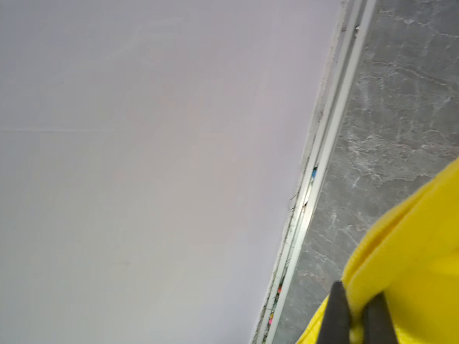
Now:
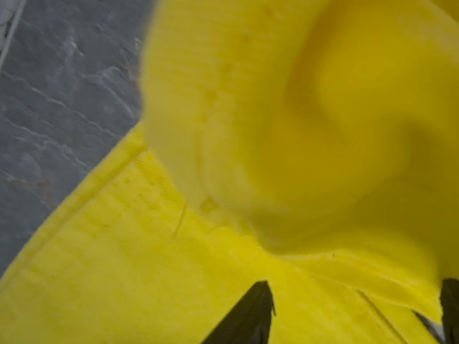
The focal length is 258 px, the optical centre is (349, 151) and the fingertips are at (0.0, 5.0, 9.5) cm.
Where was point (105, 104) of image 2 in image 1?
[347, 241]
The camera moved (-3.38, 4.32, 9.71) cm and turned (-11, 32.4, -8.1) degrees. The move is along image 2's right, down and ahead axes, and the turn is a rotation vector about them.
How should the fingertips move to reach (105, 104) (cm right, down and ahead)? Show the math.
Match in image 1: (347, 241)
Lens distortion: small, but non-square pixels can throw off triangulation
Estimated depth ≈ 11.1 cm
Right of the camera = (x - centre x) * depth / focal length = (105 - 349) * 11.1 / 258 = -10.5 cm
Down from the camera = (y - centre y) * depth / focal length = (104 - 151) * 11.1 / 258 = -2.0 cm
From the fingertips = (right, down, depth) - fingertips = (-10.5, -2.0, 11.1) - (0.0, 5.0, 9.5) = (-10.5, -7.0, 1.6) cm
Is that point where the fingertips would close? no
